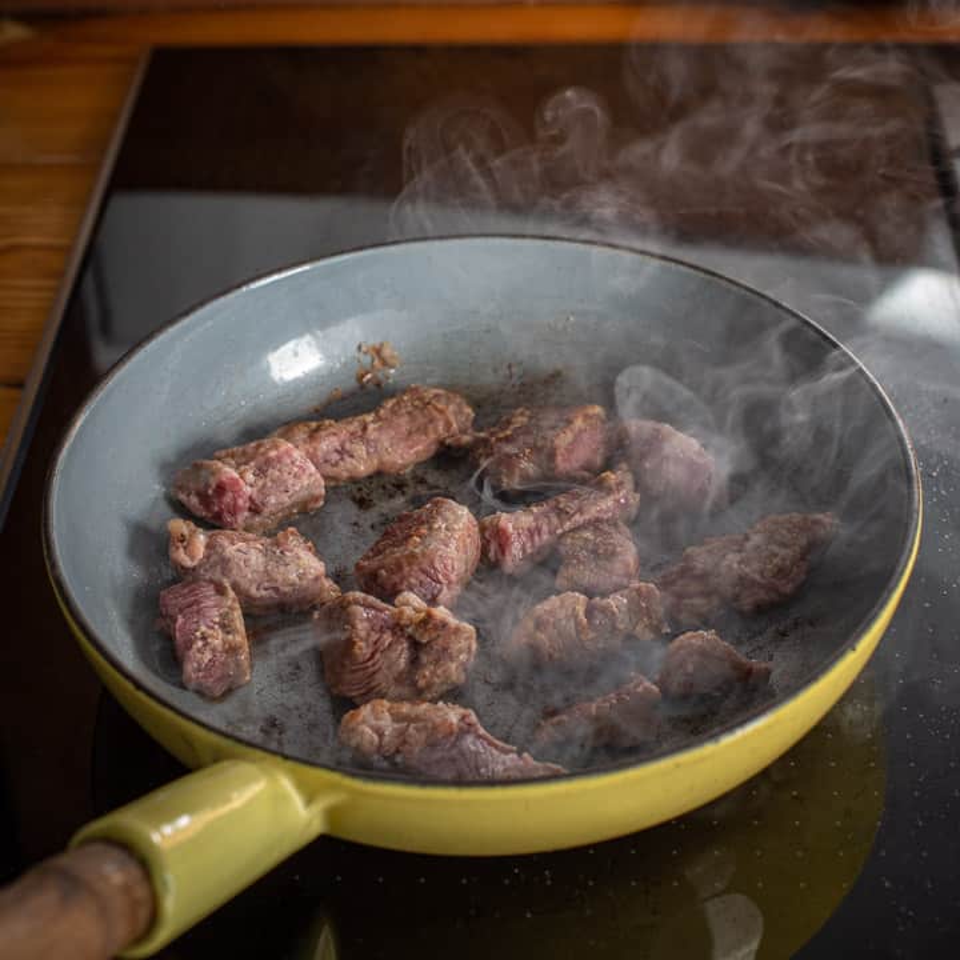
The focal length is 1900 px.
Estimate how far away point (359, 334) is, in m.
0.72
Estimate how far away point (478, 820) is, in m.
0.50
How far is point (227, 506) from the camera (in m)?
0.64
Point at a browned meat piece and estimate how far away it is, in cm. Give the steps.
Location: (436, 743)
Edges: (343, 722), (564, 772)
Span in the image = √((564 - 343)² + (772 - 722)²) = 227 px
True span ≈ 6.5 cm
Distance from the camera = focal length × true span / span in the image = 1900 × 6.5 / 227 = 54.4 cm
